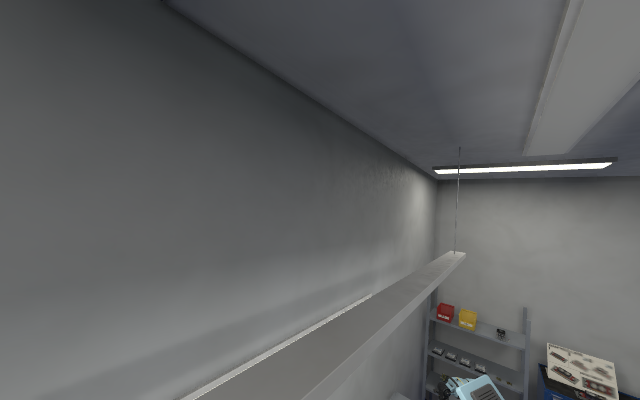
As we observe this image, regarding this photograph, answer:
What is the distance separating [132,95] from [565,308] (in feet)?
11.90

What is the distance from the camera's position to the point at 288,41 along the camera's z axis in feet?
2.26

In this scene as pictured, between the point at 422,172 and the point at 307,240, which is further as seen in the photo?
the point at 422,172

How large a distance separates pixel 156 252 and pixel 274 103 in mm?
632

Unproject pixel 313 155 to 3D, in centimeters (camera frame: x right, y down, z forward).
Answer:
(-3.0, -20.8, 106.1)

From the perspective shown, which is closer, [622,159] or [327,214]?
[327,214]

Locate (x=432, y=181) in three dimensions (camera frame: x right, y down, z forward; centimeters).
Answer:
(141.7, -23.3, 285.7)

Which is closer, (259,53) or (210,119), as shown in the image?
(210,119)

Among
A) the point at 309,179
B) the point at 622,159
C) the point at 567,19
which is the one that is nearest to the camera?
the point at 567,19

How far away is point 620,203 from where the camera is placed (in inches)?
82.65

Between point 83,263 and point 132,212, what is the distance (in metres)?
0.13

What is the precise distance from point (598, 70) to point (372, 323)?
0.96 meters

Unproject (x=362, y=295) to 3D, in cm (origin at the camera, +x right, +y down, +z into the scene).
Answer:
(28.0, 62.9, 149.3)

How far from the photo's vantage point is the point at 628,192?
81.71 inches

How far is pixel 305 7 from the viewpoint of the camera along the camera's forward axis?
0.57m

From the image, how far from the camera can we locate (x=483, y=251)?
2.71 m

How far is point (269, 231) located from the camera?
0.88 m

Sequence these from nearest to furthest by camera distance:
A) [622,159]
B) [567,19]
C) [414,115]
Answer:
[567,19], [414,115], [622,159]

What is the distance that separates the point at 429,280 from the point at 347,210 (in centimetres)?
56.2

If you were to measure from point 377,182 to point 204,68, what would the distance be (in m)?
1.23

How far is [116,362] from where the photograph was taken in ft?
1.76

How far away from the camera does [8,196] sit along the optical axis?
410 mm

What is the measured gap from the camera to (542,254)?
2395 mm
